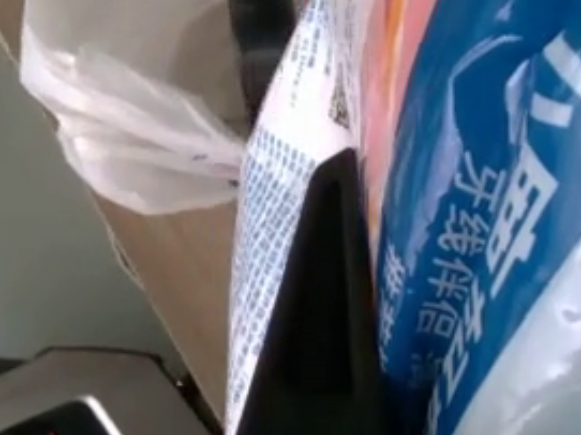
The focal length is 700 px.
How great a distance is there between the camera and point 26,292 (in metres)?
1.214

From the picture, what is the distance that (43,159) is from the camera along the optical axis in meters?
1.333

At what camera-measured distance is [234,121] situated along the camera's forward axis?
0.411 m

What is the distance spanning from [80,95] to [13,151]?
3.411ft

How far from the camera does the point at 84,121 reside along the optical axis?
1.317 ft

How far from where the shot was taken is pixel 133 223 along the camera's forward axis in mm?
441

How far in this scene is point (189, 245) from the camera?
1.421ft

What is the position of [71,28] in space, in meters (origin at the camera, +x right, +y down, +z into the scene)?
(-0.123, -0.107, 0.400)

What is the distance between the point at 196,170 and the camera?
0.423 meters

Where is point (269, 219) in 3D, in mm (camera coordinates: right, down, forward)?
(-4, 0, 130)

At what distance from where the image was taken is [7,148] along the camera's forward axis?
1.351 m

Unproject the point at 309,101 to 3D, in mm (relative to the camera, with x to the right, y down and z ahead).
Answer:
(3, -21, 125)

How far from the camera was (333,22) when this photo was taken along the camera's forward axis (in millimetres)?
117
